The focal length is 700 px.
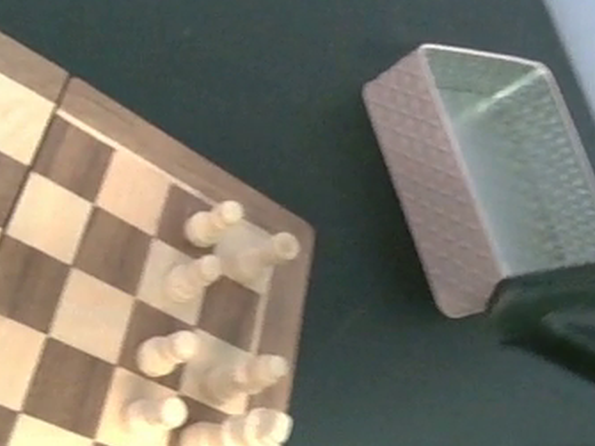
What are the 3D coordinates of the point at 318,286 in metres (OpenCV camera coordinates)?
(0.011, 0.036, 0.388)

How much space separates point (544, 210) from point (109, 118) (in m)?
0.393

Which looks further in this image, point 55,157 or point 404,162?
point 404,162

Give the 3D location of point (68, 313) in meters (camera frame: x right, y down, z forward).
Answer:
(-0.087, 0.034, 0.257)

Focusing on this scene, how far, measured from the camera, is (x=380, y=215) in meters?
0.451

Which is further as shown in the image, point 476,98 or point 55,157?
point 476,98

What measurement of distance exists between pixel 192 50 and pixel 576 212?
0.335 m

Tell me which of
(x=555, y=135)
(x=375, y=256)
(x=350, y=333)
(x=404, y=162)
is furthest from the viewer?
(x=555, y=135)

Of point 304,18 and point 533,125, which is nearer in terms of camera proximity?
point 304,18

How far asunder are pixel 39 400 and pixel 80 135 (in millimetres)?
115

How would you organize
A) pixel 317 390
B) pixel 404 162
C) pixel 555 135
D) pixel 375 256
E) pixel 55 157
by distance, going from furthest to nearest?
pixel 555 135
pixel 404 162
pixel 375 256
pixel 317 390
pixel 55 157

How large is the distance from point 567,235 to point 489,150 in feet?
0.299

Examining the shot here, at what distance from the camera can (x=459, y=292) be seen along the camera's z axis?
44.3 centimetres

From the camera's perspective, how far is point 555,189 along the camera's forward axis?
575 millimetres

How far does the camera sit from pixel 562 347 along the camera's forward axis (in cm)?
19.0

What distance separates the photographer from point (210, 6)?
1.379 feet

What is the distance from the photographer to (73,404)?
24.4 centimetres

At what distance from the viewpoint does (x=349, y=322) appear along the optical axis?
1.291ft

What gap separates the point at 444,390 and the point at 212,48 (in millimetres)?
245

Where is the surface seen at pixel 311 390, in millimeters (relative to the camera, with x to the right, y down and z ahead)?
(7, 86, 356)

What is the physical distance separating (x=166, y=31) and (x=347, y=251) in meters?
0.160

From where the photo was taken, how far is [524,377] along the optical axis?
48.8 cm

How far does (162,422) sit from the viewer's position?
0.240 m
